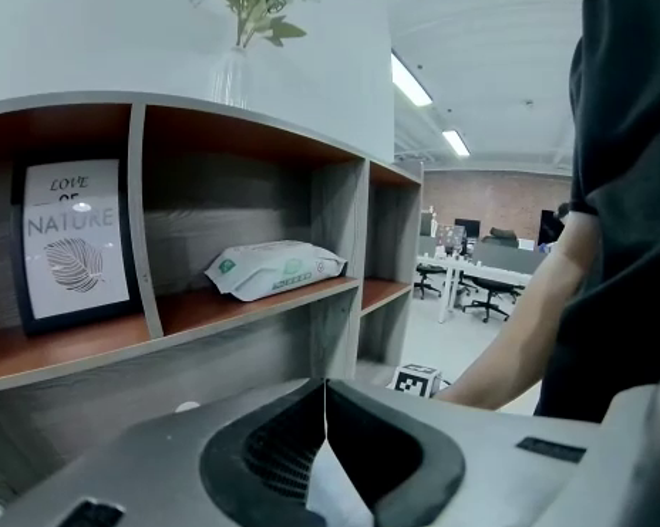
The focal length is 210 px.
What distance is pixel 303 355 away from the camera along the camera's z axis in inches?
19.35

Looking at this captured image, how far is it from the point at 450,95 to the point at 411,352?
3.297 m

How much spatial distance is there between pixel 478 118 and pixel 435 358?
362.0cm

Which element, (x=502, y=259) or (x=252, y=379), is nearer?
(x=252, y=379)

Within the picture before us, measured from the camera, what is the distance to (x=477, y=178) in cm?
402.3

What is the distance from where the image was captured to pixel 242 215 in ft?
1.103

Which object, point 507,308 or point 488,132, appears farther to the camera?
point 488,132

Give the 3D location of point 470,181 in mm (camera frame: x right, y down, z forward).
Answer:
(3049, -1829, 4107)

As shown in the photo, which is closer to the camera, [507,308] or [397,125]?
[507,308]

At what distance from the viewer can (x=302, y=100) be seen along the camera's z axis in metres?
0.372

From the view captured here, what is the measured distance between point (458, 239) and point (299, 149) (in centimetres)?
273.1

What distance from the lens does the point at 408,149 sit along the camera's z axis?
409.3 cm

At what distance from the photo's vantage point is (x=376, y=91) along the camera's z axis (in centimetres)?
54.1

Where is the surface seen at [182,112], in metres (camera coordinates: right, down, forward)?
(-0.131, -0.139, 0.150)

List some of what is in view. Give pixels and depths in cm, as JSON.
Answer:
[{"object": "pack", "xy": [275, 267], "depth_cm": 26.9}]

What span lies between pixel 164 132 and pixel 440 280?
423.6 cm

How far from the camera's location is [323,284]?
0.335m

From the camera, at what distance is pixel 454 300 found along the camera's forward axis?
2.848m
